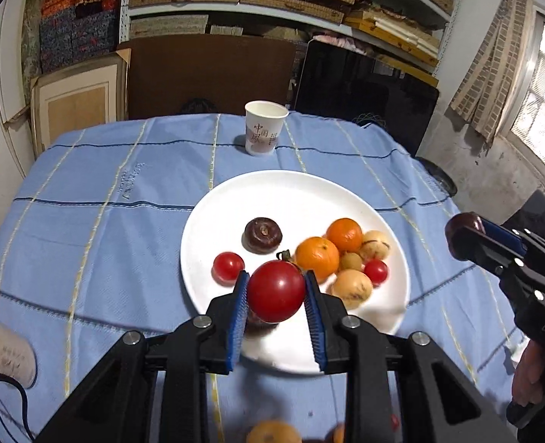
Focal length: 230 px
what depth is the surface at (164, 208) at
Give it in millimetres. 284 millimetres.
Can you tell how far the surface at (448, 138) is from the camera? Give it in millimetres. I'd say 1211 millimetres.
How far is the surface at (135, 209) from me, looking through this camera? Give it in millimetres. That's 271 millimetres.
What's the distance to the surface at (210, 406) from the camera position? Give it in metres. About 0.149 metres from the camera.
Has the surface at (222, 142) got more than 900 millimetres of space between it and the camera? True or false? false
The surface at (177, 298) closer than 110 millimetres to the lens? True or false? false
